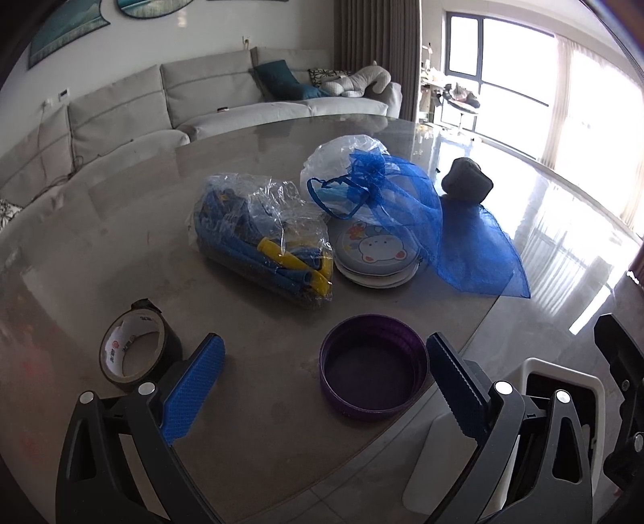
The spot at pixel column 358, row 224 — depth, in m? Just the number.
0.172

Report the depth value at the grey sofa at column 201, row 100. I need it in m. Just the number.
1.266

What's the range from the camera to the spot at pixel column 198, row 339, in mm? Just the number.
119

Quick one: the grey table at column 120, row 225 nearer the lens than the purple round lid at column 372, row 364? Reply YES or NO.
NO.

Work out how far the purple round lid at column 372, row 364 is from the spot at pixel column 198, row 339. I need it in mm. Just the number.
91

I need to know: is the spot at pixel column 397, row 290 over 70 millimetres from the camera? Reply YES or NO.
YES.

